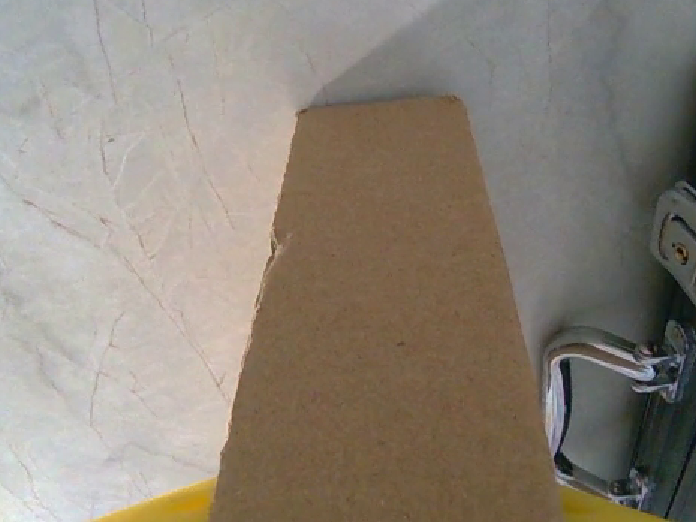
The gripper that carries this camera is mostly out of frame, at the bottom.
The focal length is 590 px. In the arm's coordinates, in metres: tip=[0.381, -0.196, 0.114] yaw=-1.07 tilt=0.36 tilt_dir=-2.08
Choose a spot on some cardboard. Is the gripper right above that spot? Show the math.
Cardboard: at (380, 374)
Where the gripper would land: (305, 183)
Gap right in the image ≈ 0.002 m
Gap up in the image ≈ 0.026 m, ignoring height (the point only appears below the landing spot because of the viewpoint)
Image right, in the arm's axes = (cos(yaw), sin(yaw)) = (cos(-1.07), sin(-1.07)) = (0.480, -0.877)
Image up, in the arm's axes = (-sin(yaw), cos(yaw)) = (0.877, 0.480)
Move = gap right × image right + gap up × image up = 0.002 × (0.480, -0.877) + 0.026 × (0.877, 0.480) = (0.024, 0.011) m
Goal = tip + move = (0.381, -0.196) + (0.024, 0.011) = (0.405, -0.185) m
Distance to move = √(0.024² + 0.011²) = 0.026 m
Lined up (within 0.02 m)? 0.026 ≥ 0.02, so no
